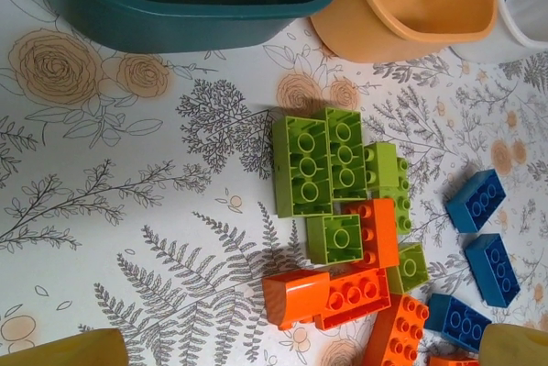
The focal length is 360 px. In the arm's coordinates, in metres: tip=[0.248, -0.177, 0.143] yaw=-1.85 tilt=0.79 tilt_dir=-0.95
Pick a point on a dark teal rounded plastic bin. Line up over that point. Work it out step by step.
Dark teal rounded plastic bin: pixel (141, 22)
Where the gripper would land: (181, 300)
Error right in the picture ≈ -0.034 m
Error up in the picture ≈ 0.126 m
Picture right, in the arm's axes = (cos(yaw), sin(yaw)) = (cos(-1.85), sin(-1.85)) = (-0.276, -0.961)
Picture up, in the arm's axes = (-sin(yaw), cos(yaw)) = (0.961, -0.276)
Move = error right · picture right + error up · picture up = -0.034 · (-0.276, -0.961) + 0.126 · (0.961, -0.276) = (0.130, -0.002) m
Target = tip + move = (0.248, -0.177) + (0.130, -0.002) = (0.378, -0.179) m
Length of the move = √(0.130² + (-0.002)²) = 0.130 m
Lined up already (within 0.02 m)? 0.130 ≥ 0.02, so no
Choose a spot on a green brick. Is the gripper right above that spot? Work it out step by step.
Green brick: pixel (334, 240)
Where the gripper would land: (181, 300)
Error right in the picture ≈ 0.093 m
Error up in the picture ≈ 0.034 m
Picture right, in the arm's axes = (cos(yaw), sin(yaw)) = (cos(-1.85), sin(-1.85)) = (-0.276, -0.961)
Picture up, in the arm's axes = (-sin(yaw), cos(yaw)) = (0.961, -0.276)
Move = error right · picture right + error up · picture up = 0.093 · (-0.276, -0.961) + 0.034 · (0.961, -0.276) = (0.007, -0.099) m
Target = tip + move = (0.248, -0.177) + (0.007, -0.099) = (0.255, -0.276) m
Length of the move = √(0.007² + (-0.099)²) = 0.099 m
Lined up (within 0.02 m)? 0.099 ≥ 0.02, so no
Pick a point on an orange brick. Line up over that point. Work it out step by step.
Orange brick: pixel (398, 330)
Where the gripper would land: (181, 300)
Error right in the picture ≈ 0.153 m
Error up in the picture ≈ -0.031 m
Picture right, in the arm's axes = (cos(yaw), sin(yaw)) = (cos(-1.85), sin(-1.85)) = (-0.276, -0.961)
Picture up, in the arm's axes = (-sin(yaw), cos(yaw)) = (0.961, -0.276)
Move = error right · picture right + error up · picture up = 0.153 · (-0.276, -0.961) + (-0.031) · (0.961, -0.276) = (-0.072, -0.138) m
Target = tip + move = (0.248, -0.177) + (-0.072, -0.138) = (0.176, -0.315) m
Length of the move = √((-0.072)² + (-0.138)²) = 0.156 m
Lined up already (within 0.02 m)? 0.156 ≥ 0.02, so no
